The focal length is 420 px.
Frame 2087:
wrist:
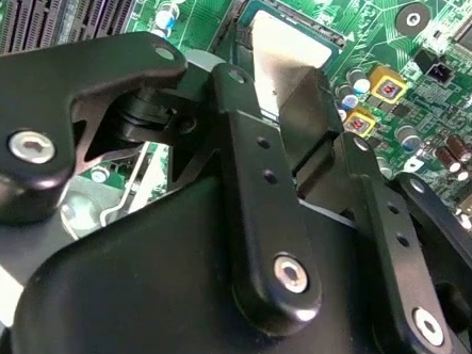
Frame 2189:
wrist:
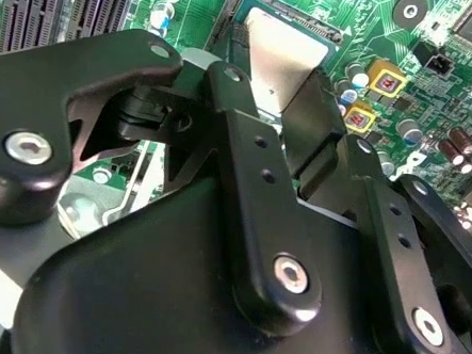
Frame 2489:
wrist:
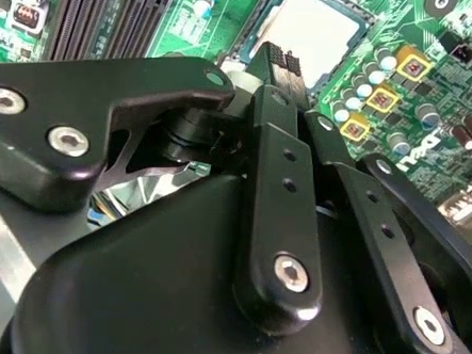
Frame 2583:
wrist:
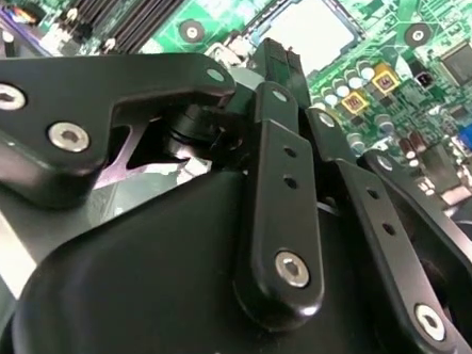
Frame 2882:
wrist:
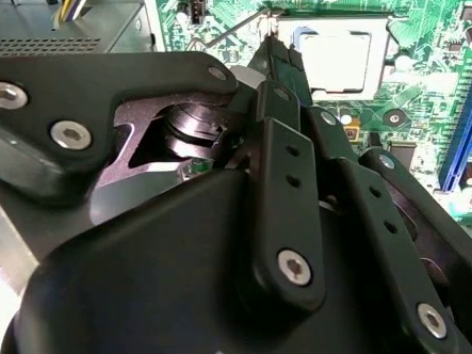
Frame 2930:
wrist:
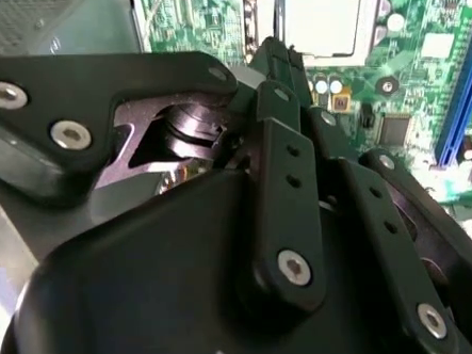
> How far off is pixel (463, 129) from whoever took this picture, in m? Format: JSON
{"result_m": 0.219}
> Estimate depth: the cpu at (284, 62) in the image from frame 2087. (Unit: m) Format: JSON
{"result_m": 0.147}
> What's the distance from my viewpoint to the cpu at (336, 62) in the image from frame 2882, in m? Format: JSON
{"result_m": 0.206}
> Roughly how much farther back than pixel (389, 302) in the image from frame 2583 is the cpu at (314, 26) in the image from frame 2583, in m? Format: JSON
{"result_m": 0.110}
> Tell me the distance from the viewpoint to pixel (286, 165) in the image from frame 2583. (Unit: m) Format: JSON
{"result_m": 0.093}
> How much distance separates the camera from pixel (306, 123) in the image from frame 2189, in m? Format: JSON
{"result_m": 0.145}
